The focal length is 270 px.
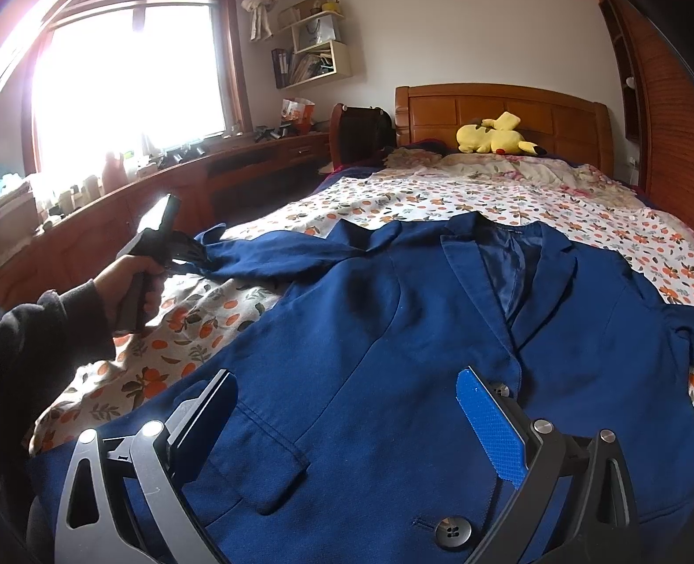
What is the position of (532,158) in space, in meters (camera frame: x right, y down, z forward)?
(0.942, -0.643, 1.038)

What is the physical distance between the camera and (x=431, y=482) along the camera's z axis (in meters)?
0.11

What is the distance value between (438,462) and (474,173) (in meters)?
1.23

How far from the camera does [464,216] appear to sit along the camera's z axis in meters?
0.43

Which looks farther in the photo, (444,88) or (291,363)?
(444,88)

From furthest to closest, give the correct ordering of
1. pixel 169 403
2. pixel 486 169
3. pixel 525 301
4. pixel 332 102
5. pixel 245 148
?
pixel 332 102 → pixel 245 148 → pixel 486 169 → pixel 525 301 → pixel 169 403

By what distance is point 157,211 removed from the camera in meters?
0.29

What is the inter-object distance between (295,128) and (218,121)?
1.892 feet

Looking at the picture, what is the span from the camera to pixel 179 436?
0.06 m

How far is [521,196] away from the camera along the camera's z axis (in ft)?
2.09

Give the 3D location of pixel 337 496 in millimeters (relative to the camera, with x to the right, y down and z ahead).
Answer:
(-5, 118, 115)

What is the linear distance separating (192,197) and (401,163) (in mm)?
1049

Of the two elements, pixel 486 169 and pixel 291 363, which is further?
pixel 486 169

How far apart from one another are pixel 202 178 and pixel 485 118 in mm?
1633

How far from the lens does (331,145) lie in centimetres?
115.0

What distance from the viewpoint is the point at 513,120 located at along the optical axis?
43.81 inches

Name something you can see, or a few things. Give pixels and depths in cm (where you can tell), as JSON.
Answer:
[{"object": "dark chair", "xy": [361, 131], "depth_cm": 125.7}, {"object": "wooden wardrobe", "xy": [670, 127]}, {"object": "sleeve", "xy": [278, 254], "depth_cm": 38.8}, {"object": "wooden headboard", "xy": [502, 109], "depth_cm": 121.5}, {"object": "orange-print bedspread", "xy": [502, 201], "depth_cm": 61.4}, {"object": "yellow plush toy", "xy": [498, 135], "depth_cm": 117.5}]

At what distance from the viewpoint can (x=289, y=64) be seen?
1616 mm
